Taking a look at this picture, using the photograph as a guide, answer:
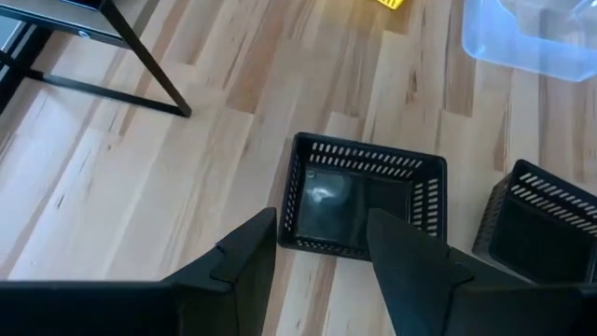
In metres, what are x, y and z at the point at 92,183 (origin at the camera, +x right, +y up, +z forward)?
(-0.225, -0.014, 0.325)

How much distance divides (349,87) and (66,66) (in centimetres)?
34.8

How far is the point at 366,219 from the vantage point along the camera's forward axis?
0.33m

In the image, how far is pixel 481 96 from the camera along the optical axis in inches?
15.41

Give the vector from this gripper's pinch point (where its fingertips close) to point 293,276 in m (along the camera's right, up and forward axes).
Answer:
(-0.018, -0.090, 0.202)

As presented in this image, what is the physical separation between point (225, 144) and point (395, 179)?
0.20 m

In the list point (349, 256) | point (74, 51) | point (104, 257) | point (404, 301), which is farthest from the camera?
point (74, 51)

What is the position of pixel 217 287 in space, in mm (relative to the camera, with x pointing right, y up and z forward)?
(-15, -21, 55)

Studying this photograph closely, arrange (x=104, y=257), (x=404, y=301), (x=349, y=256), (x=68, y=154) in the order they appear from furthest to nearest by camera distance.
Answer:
(x=68, y=154)
(x=104, y=257)
(x=349, y=256)
(x=404, y=301)

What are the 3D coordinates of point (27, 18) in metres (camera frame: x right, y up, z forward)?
(-0.202, 0.112, 0.221)

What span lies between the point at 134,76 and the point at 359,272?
1.146 feet

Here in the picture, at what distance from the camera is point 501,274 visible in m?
0.06

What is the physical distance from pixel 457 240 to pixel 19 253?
18.01 inches

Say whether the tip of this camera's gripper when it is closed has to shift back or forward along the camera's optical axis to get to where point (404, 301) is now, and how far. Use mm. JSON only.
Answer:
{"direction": "back", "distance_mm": 31}

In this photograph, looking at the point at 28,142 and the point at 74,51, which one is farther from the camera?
the point at 74,51

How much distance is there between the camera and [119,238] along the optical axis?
1.017ft

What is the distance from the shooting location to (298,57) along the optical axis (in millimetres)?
390

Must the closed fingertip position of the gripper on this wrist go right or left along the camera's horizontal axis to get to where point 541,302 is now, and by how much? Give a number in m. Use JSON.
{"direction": "right", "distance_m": 0.022}

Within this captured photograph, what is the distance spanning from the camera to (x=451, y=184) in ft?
1.16

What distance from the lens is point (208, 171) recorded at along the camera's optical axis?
338mm

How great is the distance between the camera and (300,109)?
36.8 cm

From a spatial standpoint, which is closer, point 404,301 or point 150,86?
point 404,301

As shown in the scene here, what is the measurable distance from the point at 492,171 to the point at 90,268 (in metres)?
0.46

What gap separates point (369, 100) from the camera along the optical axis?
0.38m

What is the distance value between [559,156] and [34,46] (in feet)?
2.15

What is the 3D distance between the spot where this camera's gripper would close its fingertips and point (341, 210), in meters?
0.23

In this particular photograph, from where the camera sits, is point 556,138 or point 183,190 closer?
point 183,190
